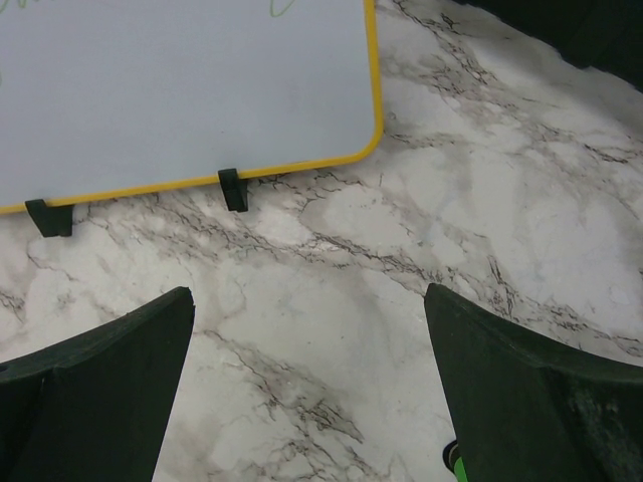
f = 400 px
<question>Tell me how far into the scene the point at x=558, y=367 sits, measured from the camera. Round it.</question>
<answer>3 inches</answer>
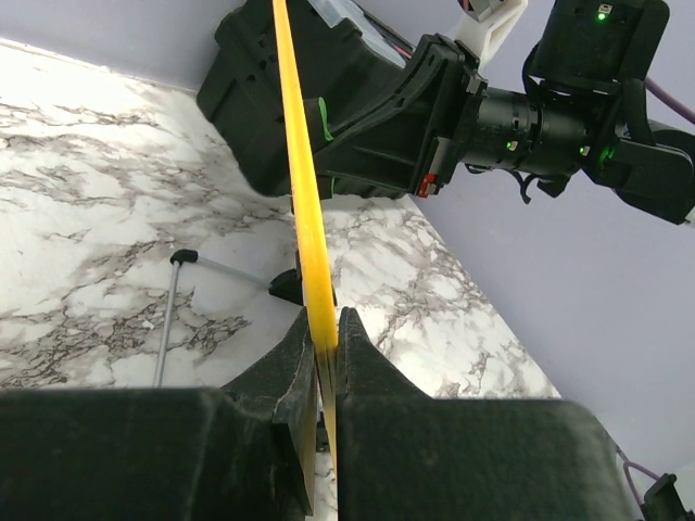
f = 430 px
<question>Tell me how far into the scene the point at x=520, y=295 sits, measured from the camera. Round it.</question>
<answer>32 inches</answer>
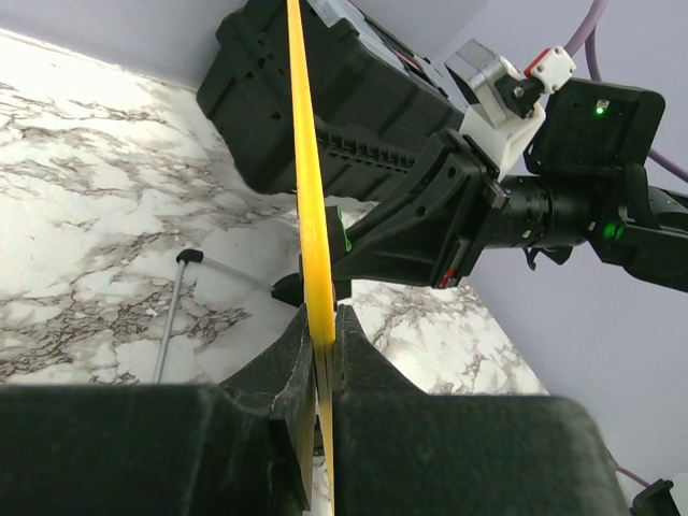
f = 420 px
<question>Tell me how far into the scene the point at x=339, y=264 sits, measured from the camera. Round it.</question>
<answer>12 inches</answer>
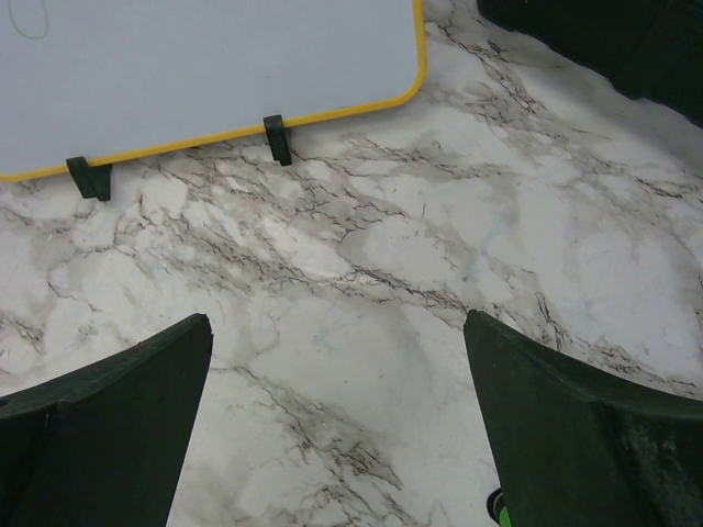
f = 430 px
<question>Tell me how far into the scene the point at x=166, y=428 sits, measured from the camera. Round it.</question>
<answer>4 inches</answer>
